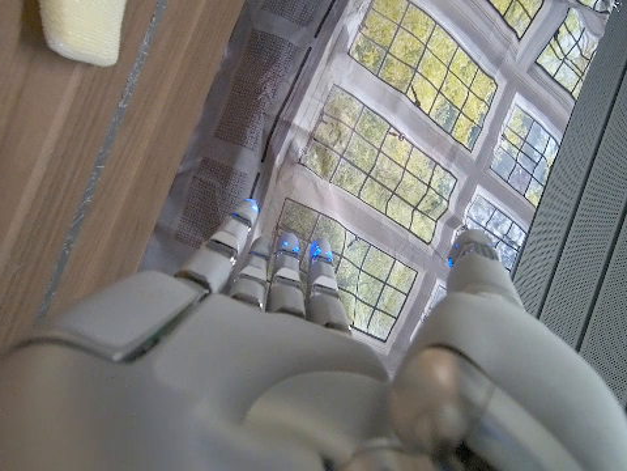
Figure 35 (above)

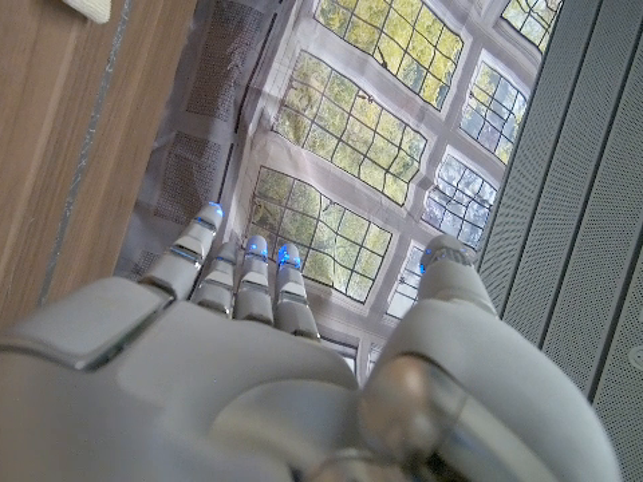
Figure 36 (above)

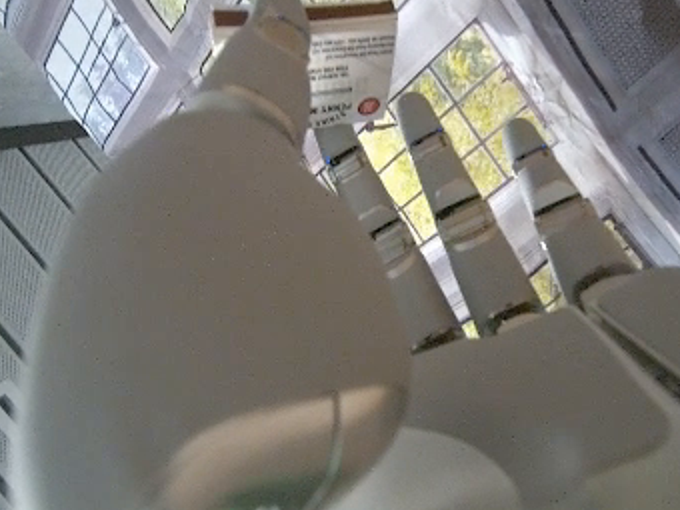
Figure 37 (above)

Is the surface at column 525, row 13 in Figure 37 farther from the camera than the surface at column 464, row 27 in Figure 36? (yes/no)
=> no
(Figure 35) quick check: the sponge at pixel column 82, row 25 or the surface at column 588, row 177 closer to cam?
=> the sponge at pixel column 82, row 25
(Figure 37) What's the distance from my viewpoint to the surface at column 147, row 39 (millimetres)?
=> 692 mm
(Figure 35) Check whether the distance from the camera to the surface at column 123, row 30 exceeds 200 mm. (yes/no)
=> yes
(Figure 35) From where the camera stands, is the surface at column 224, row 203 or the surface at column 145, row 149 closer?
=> the surface at column 145, row 149
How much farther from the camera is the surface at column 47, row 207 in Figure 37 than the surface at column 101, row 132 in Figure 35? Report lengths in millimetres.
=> 1225 mm
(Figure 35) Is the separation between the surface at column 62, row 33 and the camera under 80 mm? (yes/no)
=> no
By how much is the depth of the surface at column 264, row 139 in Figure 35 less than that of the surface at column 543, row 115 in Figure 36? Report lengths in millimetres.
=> 1103 mm
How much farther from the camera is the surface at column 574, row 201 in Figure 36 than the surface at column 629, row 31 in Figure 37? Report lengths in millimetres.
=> 950 mm
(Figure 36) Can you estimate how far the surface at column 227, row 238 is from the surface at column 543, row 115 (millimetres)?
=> 1764 mm
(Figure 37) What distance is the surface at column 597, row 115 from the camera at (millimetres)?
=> 490 mm
